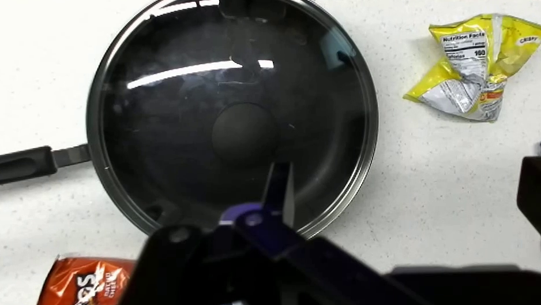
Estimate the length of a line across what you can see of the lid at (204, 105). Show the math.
Real size ≈ 27.5 cm
Edges: (89, 103), (376, 108)
Size in pixels = √((376 − 89)² + (108 − 103)²) = 287 px
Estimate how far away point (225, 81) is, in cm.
46.1
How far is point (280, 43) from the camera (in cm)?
46.4
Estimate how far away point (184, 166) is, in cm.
46.2
